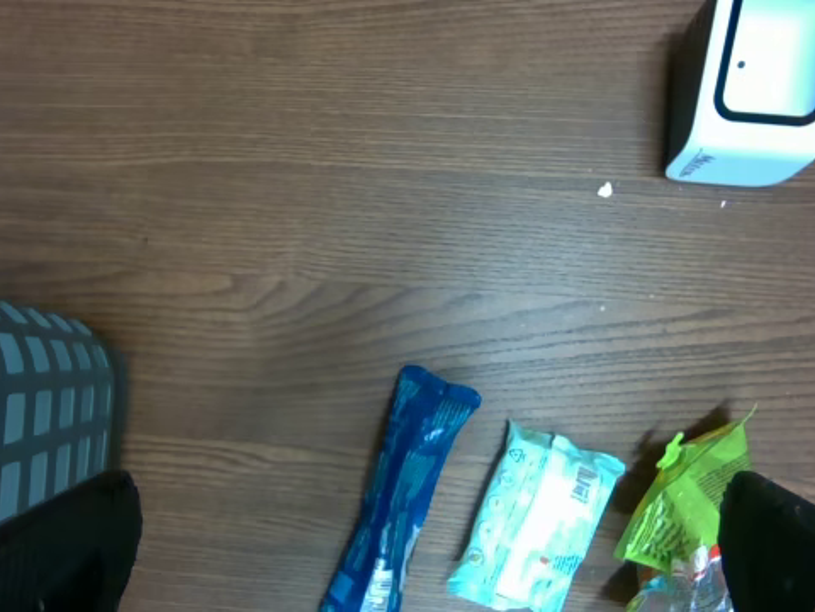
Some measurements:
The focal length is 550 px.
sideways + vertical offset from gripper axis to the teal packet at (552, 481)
8.9 cm right and 19.8 cm down
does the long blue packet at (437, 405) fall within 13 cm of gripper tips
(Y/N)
N
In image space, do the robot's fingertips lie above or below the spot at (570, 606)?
above
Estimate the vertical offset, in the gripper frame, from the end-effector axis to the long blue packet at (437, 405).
15.4 cm down
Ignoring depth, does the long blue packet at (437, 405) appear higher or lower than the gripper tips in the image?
higher
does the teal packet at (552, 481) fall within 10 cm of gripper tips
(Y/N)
N
